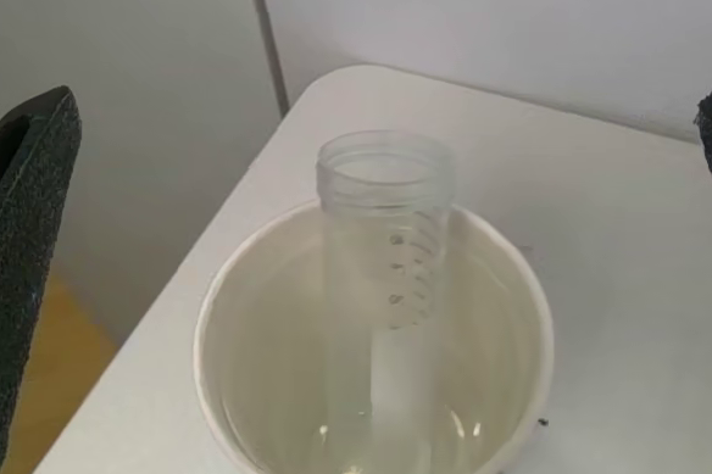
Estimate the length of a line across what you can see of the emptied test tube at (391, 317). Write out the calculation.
True size ~ 2.9 cm
Edge pixels: (326, 316), (439, 318)
Size in the image = sqrt((439 - 326)**2 + (318 - 316)**2) = 113 px
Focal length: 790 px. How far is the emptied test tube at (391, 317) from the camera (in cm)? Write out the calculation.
Distance from the camera = focal length * true size / size in the image = 790 * 2.9 / 113 = 20.3 cm
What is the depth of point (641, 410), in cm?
25.7
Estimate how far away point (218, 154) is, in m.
0.526
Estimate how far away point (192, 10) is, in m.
0.430
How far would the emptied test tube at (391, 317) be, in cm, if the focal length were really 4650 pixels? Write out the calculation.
Distance from the camera = focal length * true size / size in the image = 4650 * 2.9 / 113 = 119.3 cm
